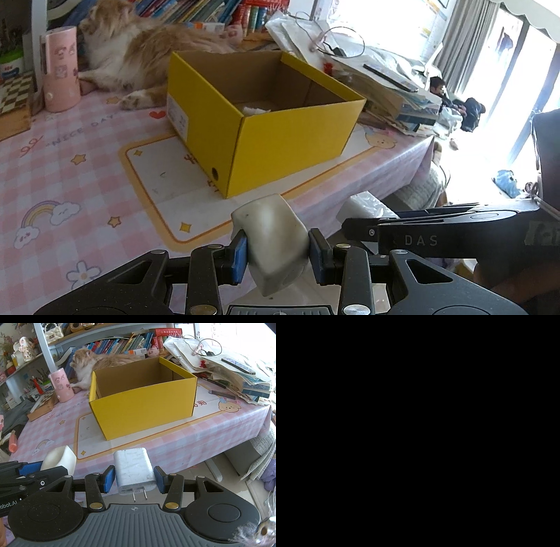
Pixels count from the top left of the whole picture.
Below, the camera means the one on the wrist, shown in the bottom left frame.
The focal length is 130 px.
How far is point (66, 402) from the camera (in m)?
0.540
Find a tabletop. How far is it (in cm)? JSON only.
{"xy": [52, 426], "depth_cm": 42.0}
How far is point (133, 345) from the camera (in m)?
0.655
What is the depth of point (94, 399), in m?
0.259
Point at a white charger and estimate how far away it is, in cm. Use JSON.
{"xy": [134, 469], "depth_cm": 12.6}
